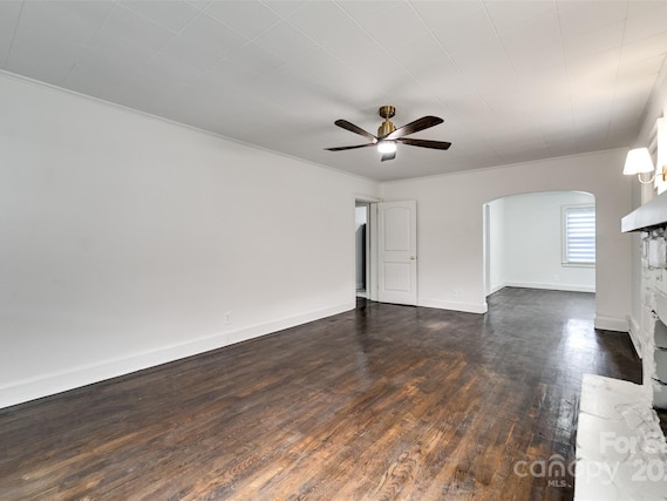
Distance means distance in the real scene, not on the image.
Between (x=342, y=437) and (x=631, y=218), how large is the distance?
2.21 m

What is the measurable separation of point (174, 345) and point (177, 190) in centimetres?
166

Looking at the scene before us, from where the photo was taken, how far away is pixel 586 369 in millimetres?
2949

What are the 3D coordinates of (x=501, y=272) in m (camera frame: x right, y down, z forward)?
(4.38, 0.58, 8.14)

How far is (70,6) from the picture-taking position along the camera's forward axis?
1814 mm

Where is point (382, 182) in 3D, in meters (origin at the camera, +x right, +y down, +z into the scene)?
(1.03, -1.41, 6.57)

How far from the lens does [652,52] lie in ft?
6.89

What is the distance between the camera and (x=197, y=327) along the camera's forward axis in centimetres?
367

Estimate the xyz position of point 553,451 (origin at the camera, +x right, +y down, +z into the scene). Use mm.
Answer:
(1289, 1170, 1810)

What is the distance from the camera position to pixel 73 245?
284cm

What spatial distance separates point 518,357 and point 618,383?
42.7 inches

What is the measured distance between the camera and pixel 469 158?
4749 millimetres

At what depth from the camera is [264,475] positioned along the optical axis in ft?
5.61

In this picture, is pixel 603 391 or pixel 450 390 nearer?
pixel 603 391

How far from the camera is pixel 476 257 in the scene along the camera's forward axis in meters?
5.45

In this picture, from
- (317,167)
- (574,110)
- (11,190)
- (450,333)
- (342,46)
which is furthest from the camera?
(317,167)

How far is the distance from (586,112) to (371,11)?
104 inches

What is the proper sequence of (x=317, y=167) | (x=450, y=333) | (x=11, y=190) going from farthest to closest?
(x=317, y=167) → (x=450, y=333) → (x=11, y=190)

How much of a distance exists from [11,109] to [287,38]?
7.43 ft

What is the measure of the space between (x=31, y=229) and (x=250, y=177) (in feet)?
7.24

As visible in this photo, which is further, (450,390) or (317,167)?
(317,167)

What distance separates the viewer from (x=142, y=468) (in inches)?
71.0

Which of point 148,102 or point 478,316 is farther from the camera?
point 478,316
